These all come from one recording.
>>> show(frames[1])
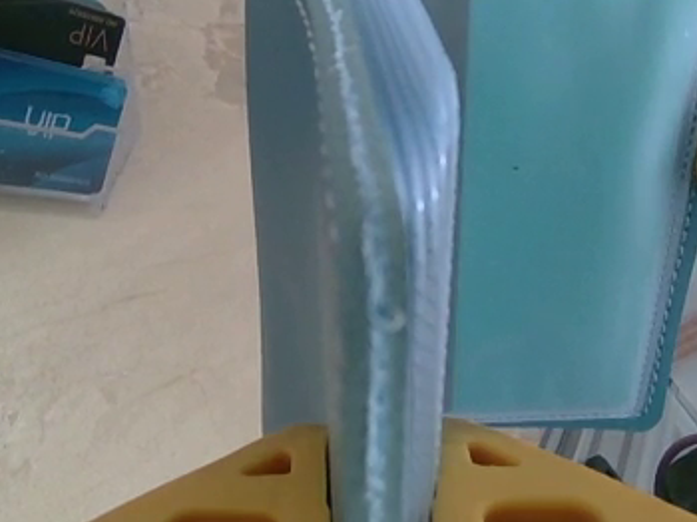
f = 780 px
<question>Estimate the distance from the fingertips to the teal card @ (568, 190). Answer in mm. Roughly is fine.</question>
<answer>55mm</answer>
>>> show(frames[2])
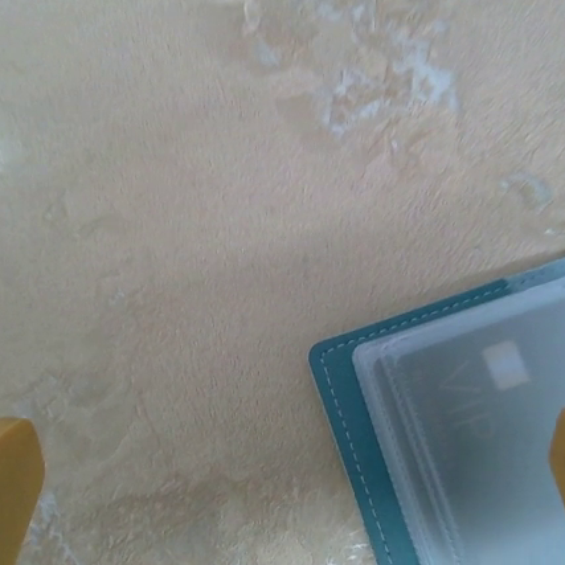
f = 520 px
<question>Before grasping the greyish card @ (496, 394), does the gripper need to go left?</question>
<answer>No</answer>
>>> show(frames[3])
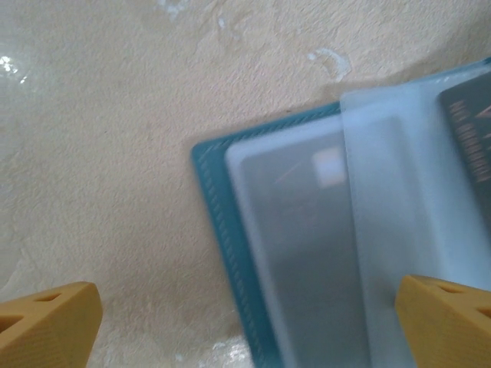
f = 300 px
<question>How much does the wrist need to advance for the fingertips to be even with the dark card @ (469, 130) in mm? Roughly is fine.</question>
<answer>20mm</answer>
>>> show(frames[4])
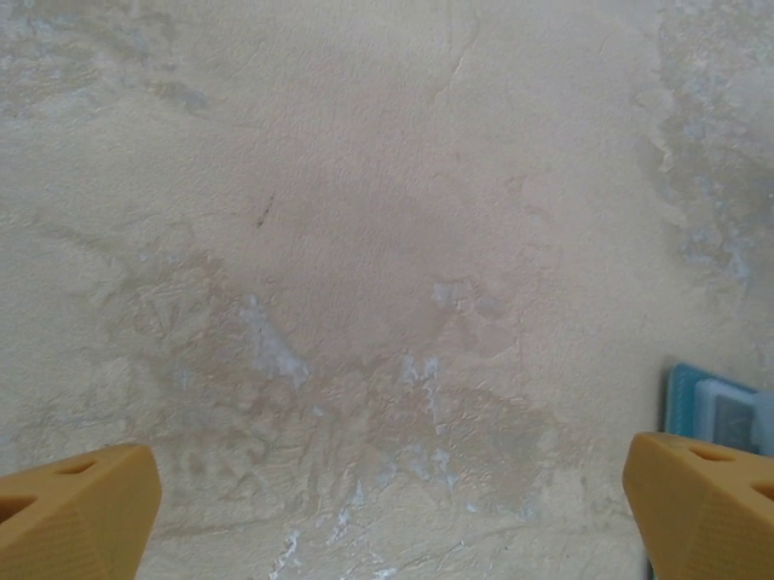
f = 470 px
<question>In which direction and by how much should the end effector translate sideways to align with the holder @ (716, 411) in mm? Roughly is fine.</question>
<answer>137mm right</answer>
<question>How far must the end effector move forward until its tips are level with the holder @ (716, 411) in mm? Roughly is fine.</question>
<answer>83mm</answer>
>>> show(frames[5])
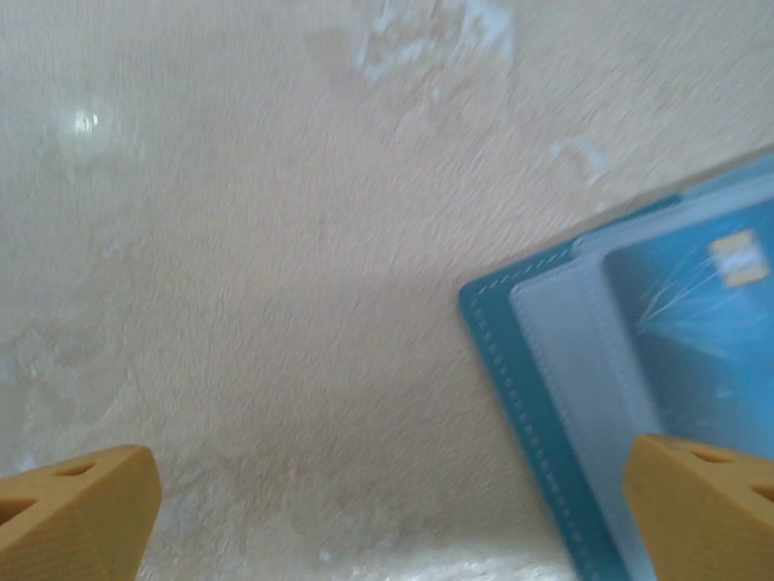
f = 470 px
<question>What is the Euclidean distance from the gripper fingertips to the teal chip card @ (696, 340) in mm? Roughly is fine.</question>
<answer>73mm</answer>
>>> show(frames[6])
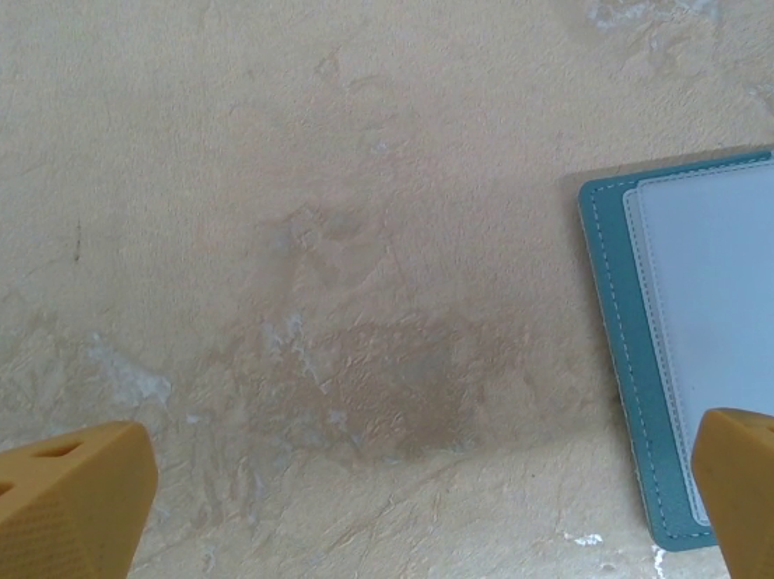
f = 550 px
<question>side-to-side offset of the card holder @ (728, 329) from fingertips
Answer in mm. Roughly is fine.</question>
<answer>87mm right</answer>
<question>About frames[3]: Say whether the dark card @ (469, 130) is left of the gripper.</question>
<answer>No</answer>
